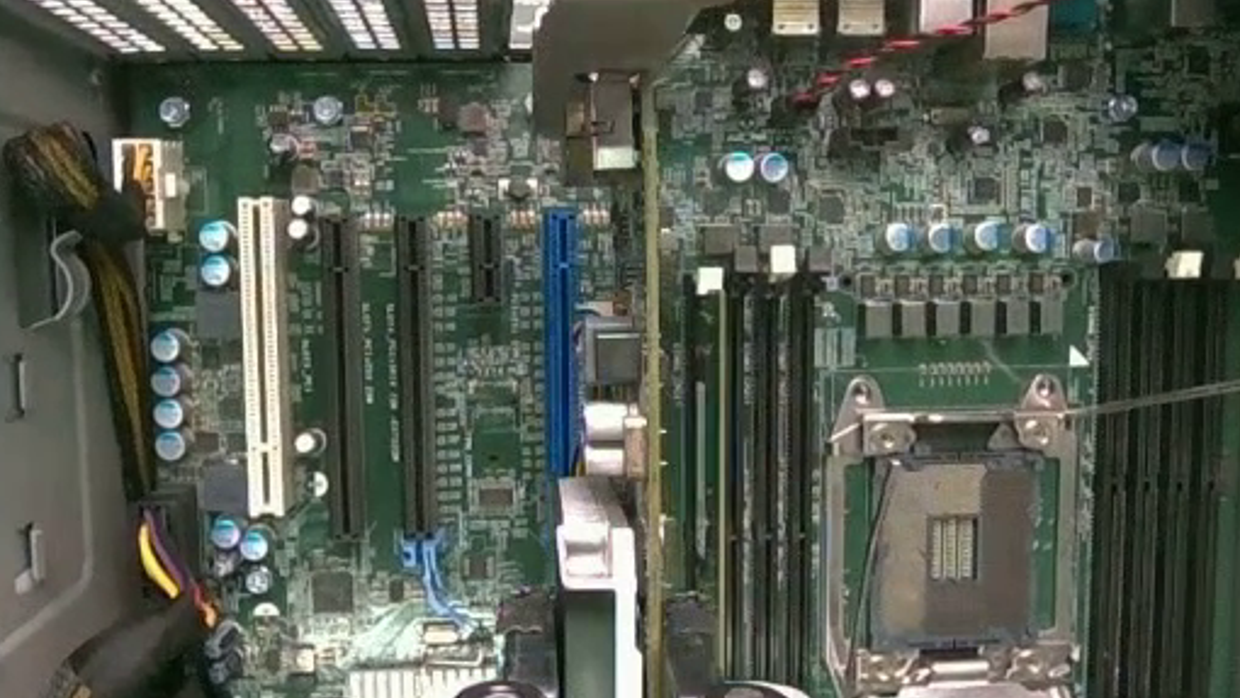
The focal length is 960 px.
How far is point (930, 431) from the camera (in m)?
0.279
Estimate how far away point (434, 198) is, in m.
0.268
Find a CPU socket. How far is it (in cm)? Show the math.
Pixel: (951, 507)
Endpoints: (823, 545), (1075, 545)
Span in pixels = 1075 - 823 = 252 px
Physical span: about 7.8 cm
Distance from the camera = focal length * physical span / span in pixels = 960 * 7.8 / 252 = 29.7 cm
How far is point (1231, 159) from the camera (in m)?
0.281
